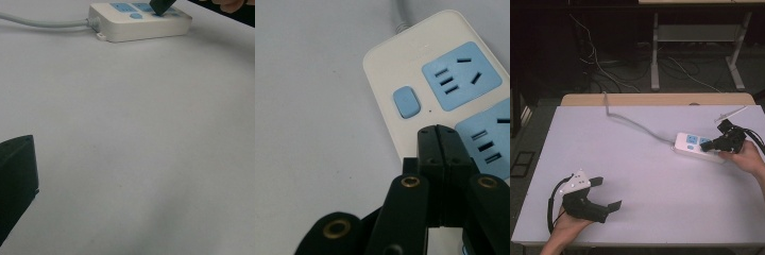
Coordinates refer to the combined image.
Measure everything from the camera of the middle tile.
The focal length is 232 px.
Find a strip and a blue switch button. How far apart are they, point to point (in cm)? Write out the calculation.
Strip: at (410, 48), depth ≈ 14.1 cm
Blue switch button: at (407, 101), depth ≈ 12.6 cm
Difference across the image ≈ 3.4 cm
Depth difference = 14.1 - 12.6 = 1.5 cm
Distance = sqrt(difference across the image^2 + depth difference^2) = sqrt(3.4^2 + 1.5^2) = 3.7 cm
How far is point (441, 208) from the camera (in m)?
0.077
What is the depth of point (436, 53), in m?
0.135
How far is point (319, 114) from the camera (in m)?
0.178
